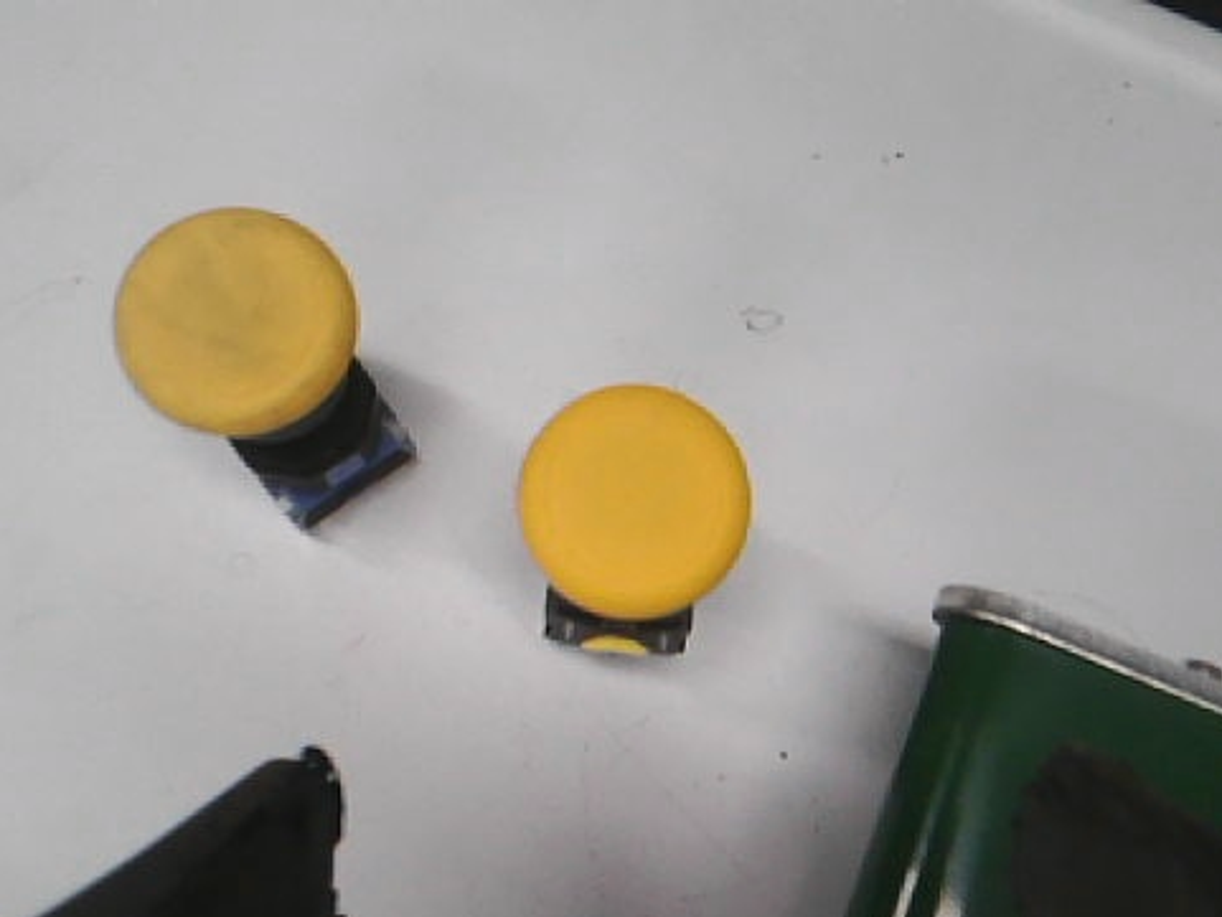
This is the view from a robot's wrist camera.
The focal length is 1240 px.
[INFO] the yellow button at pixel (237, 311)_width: 3.7 centimetres
